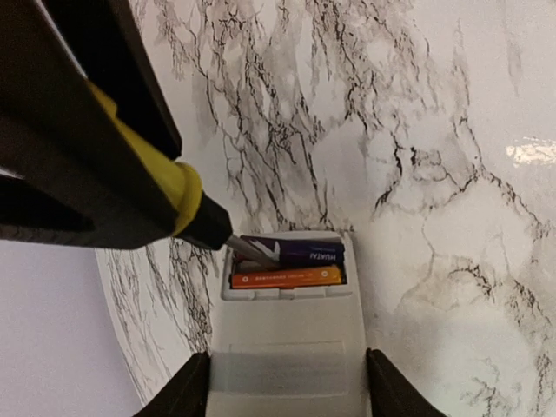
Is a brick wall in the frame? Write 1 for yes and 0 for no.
0
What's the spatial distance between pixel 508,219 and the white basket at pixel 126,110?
I don't see any white basket in this image.
